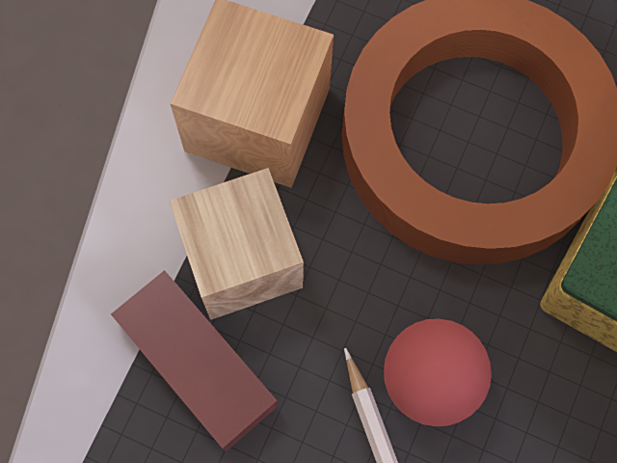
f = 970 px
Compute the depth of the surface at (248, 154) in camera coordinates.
0.385 m.
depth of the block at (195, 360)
0.365 m.
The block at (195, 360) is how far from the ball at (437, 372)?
0.091 m.
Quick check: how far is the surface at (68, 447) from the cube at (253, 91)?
0.154 m.
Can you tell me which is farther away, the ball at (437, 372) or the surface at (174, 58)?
The surface at (174, 58).
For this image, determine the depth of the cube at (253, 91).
0.364 m.
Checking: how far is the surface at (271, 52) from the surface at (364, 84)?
0.044 m.
